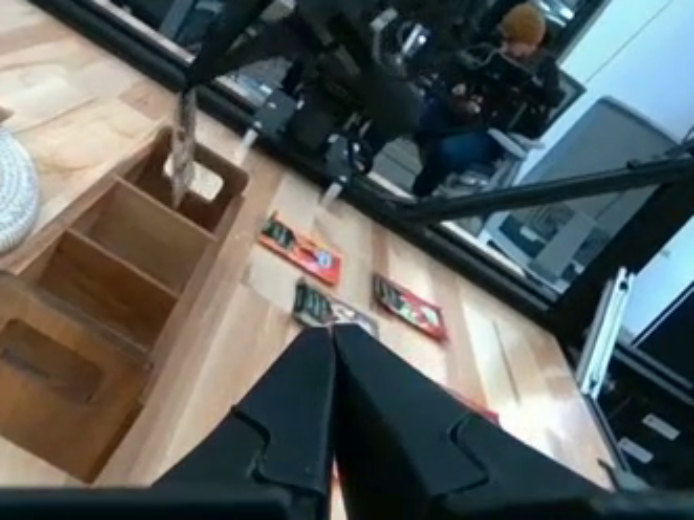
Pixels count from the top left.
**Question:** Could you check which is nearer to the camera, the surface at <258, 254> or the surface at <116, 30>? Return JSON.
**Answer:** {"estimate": "surface at <258, 254>"}

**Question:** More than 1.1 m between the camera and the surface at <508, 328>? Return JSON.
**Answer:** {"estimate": false}

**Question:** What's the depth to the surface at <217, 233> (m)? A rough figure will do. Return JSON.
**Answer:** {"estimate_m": 0.39}

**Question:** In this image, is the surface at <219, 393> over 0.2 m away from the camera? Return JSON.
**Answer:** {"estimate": true}

